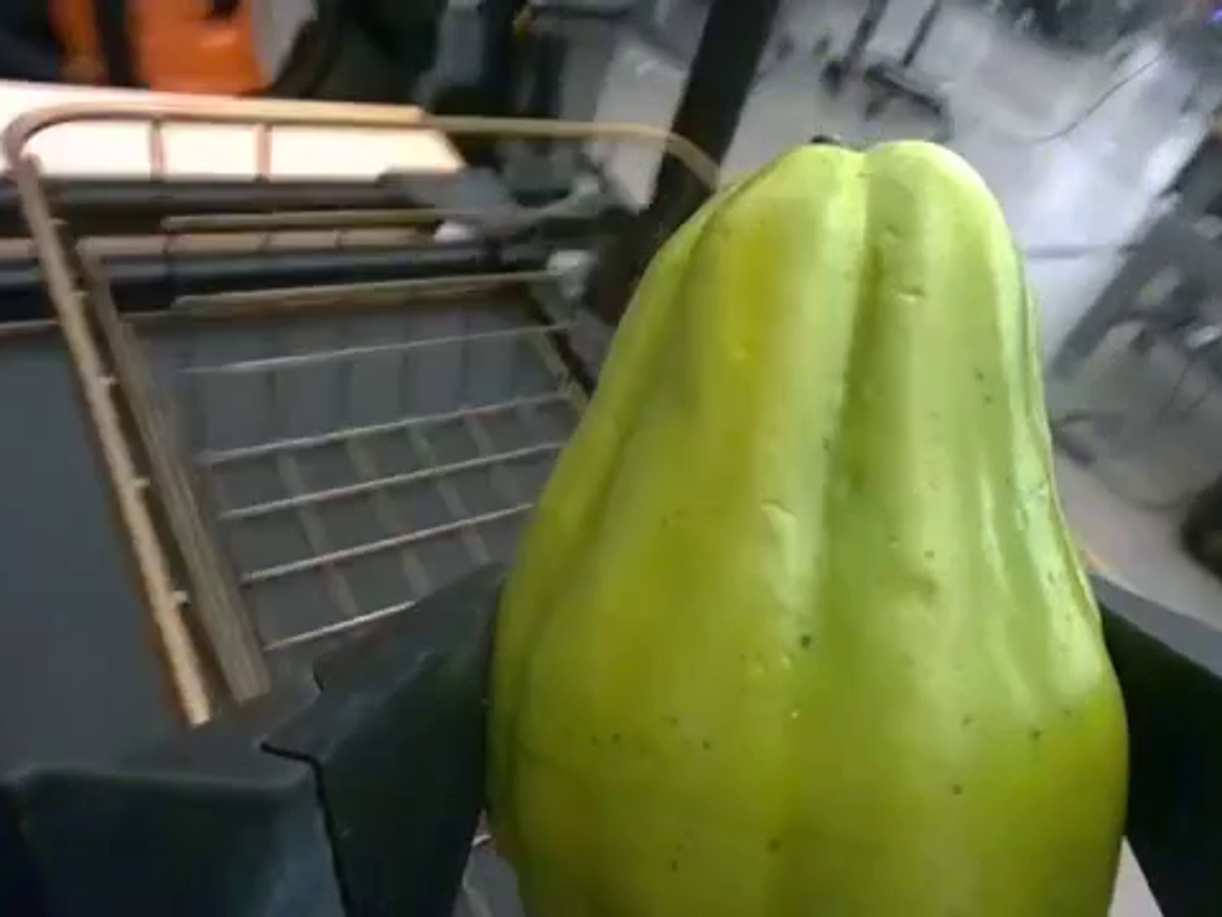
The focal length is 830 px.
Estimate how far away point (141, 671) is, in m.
0.247
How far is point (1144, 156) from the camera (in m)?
4.535
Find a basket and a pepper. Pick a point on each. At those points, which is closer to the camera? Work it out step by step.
Basket: at (210, 485), depth: about 29.8 cm
Pepper: at (813, 510), depth: about 7.3 cm
Compare the depths: 7.3 < 29.8
Answer: pepper
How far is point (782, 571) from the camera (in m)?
0.071
